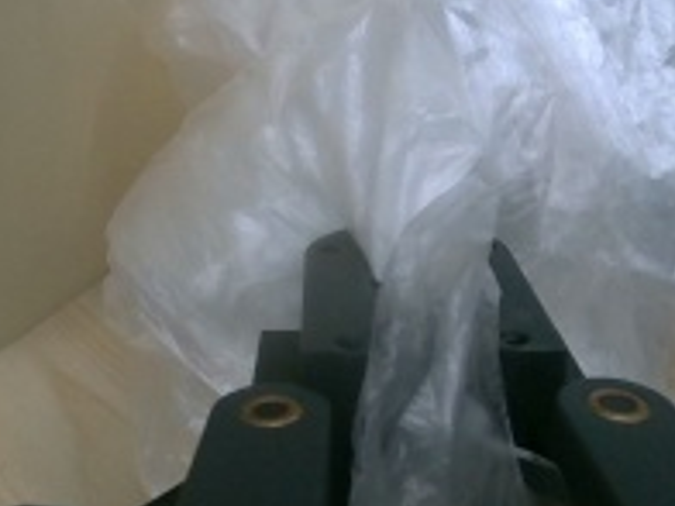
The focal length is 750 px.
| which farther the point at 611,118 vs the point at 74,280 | The point at 74,280 |
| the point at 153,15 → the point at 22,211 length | 5.2 cm |
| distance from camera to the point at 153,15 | 13.8 cm |
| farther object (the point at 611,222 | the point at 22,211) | The point at 22,211 |
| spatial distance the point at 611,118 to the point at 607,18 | 2.0 cm |
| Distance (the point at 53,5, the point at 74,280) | 8.4 cm |
